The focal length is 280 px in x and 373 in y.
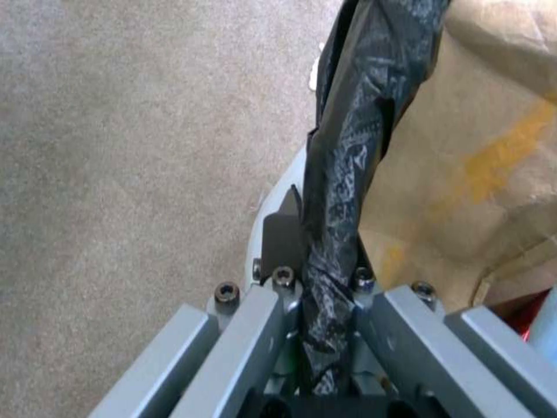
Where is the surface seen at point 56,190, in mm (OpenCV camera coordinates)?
(-264, -16, 335)

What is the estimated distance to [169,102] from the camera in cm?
41.7

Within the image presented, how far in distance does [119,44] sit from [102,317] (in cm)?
27.9

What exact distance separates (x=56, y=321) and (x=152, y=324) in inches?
3.92

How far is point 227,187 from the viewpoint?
43.7 centimetres

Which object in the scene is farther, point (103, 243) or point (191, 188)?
point (191, 188)

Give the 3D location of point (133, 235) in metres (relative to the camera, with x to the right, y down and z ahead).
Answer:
(-0.187, 0.025, 0.365)

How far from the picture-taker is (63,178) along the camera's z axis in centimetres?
34.0

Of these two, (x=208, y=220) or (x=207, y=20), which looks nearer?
(x=208, y=220)

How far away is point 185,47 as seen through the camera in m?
0.444

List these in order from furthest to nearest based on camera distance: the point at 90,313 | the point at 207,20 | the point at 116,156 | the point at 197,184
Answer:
the point at 207,20
the point at 197,184
the point at 116,156
the point at 90,313

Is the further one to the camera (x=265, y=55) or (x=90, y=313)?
(x=265, y=55)

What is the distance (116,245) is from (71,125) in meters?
0.126

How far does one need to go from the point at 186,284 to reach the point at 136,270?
64mm

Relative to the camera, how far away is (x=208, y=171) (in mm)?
427

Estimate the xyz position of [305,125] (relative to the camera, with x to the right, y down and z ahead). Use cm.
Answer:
(5.0, -11.6, 52.7)

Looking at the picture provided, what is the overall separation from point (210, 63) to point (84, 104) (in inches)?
7.29

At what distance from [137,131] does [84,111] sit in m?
0.064

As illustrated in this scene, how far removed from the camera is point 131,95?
39.4cm

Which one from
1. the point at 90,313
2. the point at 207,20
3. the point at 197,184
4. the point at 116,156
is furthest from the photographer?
the point at 207,20

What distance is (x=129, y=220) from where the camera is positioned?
0.366 m

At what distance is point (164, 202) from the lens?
390mm

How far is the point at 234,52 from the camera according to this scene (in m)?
0.483
